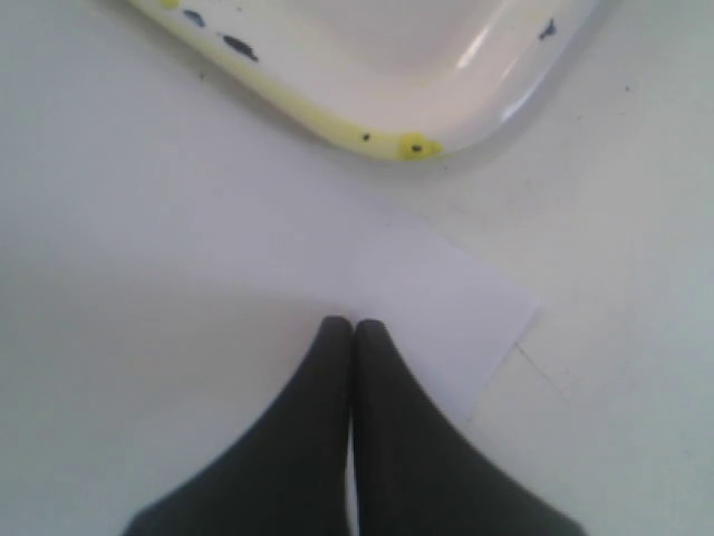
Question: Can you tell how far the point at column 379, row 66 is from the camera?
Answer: about 12.8 centimetres

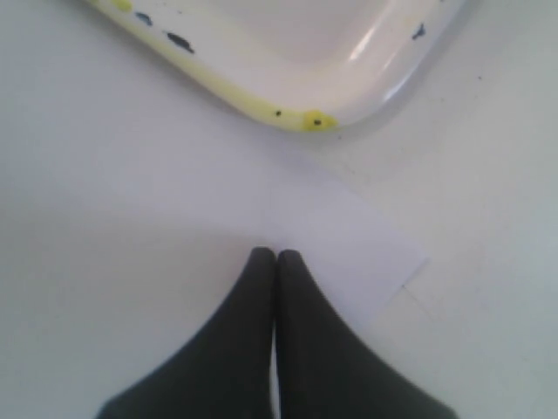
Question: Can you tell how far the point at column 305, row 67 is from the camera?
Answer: about 12.9 centimetres

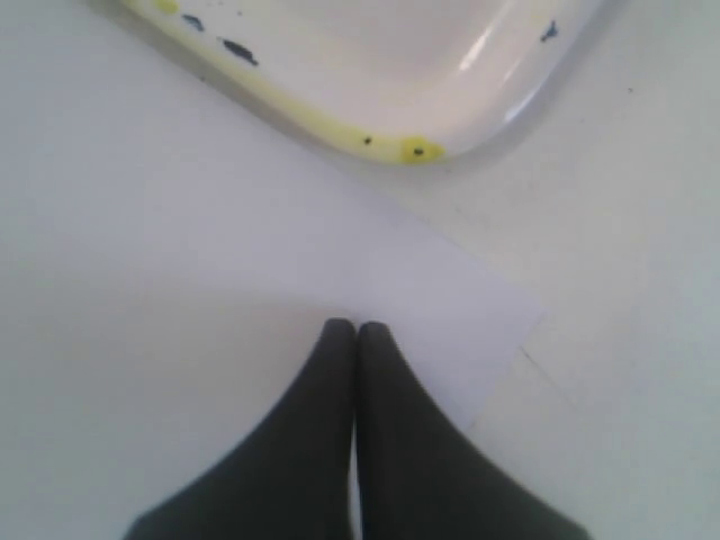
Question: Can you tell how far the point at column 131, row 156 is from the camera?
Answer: about 12.9 centimetres

